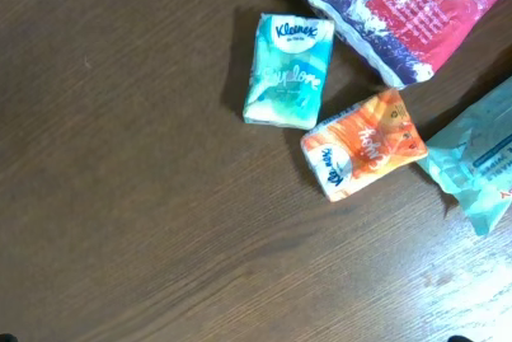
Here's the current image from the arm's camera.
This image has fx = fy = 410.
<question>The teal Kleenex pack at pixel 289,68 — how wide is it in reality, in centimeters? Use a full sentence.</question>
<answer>The width across the teal Kleenex pack at pixel 289,68 works out to 5.2cm.</answer>
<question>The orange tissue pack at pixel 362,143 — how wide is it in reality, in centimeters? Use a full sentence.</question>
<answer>The width across the orange tissue pack at pixel 362,143 works out to 5.2cm.</answer>
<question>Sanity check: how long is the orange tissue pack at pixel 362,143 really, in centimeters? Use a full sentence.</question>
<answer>The span of the orange tissue pack at pixel 362,143 along its longest direction is 7.4cm.</answer>
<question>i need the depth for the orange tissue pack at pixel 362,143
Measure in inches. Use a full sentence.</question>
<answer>The distance from the camera to the orange tissue pack at pixel 362,143 is 11.6in.</answer>
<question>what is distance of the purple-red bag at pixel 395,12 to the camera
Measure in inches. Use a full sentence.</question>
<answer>In this image, the depth of the purple-red bag at pixel 395,12 is roughly 9.9in.</answer>
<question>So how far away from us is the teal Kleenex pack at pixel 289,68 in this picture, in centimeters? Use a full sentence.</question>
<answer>Seen from the camera, the teal Kleenex pack at pixel 289,68 lies at a depth of 28.6cm.</answer>
